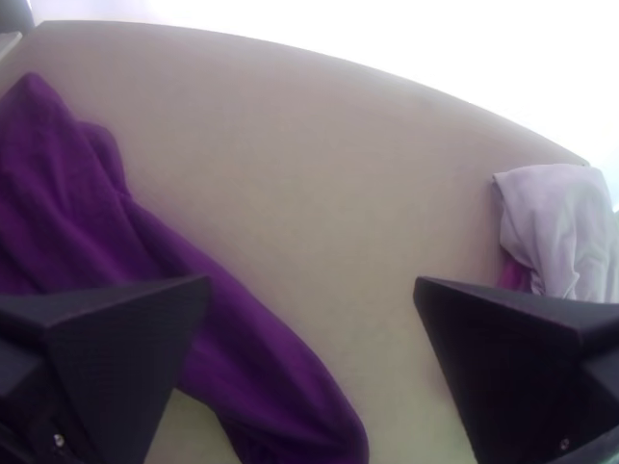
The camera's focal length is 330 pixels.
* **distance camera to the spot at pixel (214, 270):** 24.7 centimetres
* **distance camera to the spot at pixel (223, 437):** 22.6 centimetres
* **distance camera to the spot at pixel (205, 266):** 24.8 centimetres
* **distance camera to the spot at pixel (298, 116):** 37.3 centimetres
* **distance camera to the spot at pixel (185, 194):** 31.7 centimetres
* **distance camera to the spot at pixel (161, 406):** 7.6 centimetres
